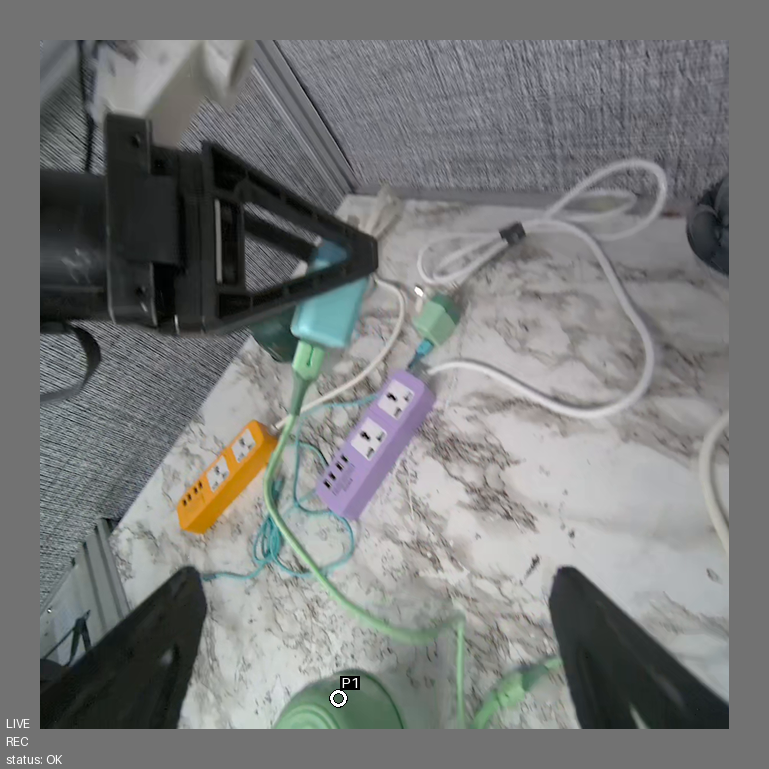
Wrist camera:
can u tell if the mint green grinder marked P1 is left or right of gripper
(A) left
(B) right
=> A
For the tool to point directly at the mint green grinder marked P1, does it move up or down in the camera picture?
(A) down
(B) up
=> A
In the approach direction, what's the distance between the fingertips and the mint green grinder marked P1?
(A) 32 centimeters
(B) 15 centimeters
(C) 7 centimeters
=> C
